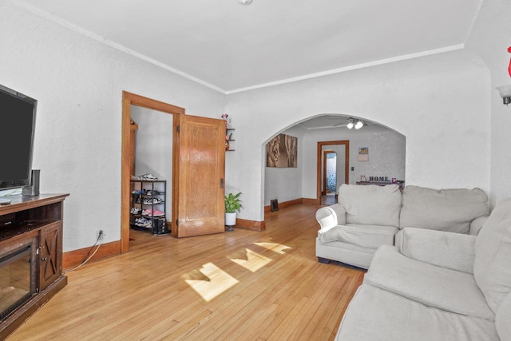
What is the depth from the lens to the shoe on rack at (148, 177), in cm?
472.3
